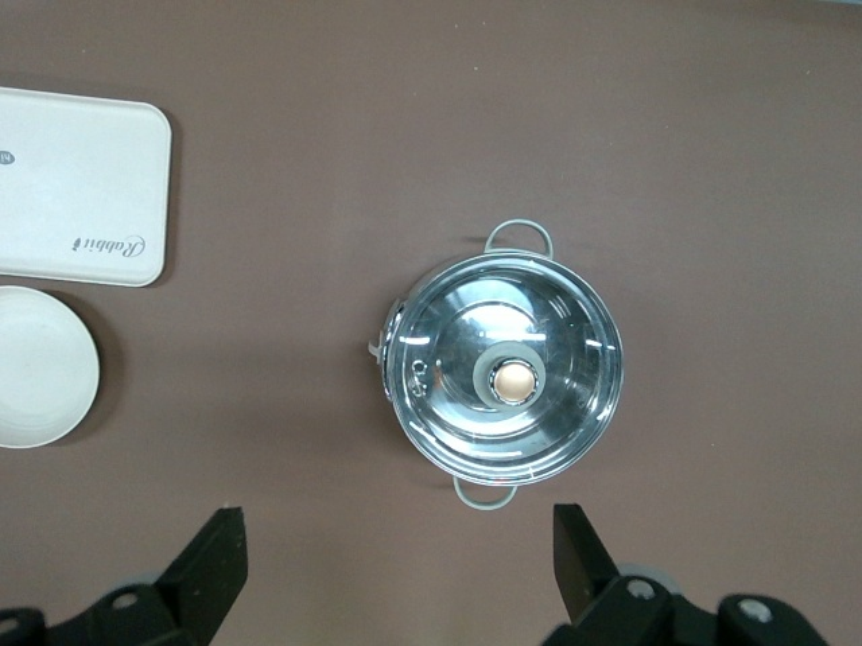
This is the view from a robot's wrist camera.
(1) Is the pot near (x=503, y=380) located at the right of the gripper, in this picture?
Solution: yes
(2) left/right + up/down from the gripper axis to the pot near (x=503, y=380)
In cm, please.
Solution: The gripper should go 7.8 cm right and 2.9 cm down.
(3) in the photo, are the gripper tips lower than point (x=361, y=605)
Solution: No.
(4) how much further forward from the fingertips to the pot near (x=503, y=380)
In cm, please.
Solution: I'd say 32.0 cm.
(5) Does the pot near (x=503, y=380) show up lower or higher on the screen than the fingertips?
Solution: In the image, the pot near (x=503, y=380) appears higher than the fingertips.
